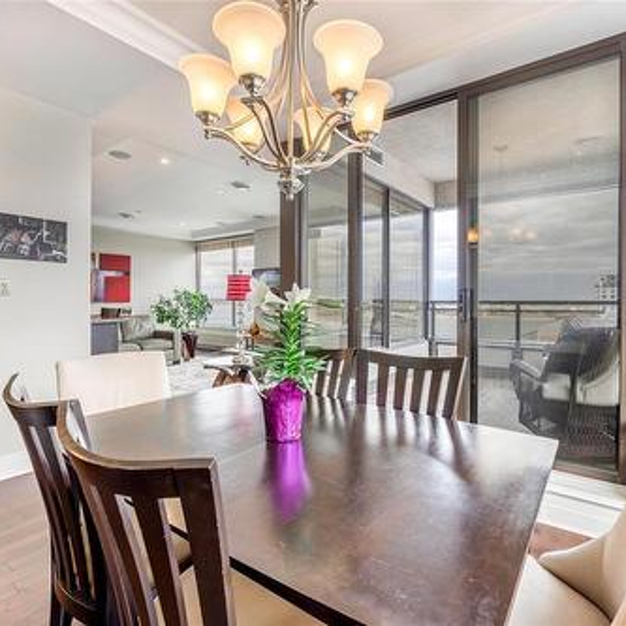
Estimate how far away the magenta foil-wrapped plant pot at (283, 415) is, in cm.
140.2
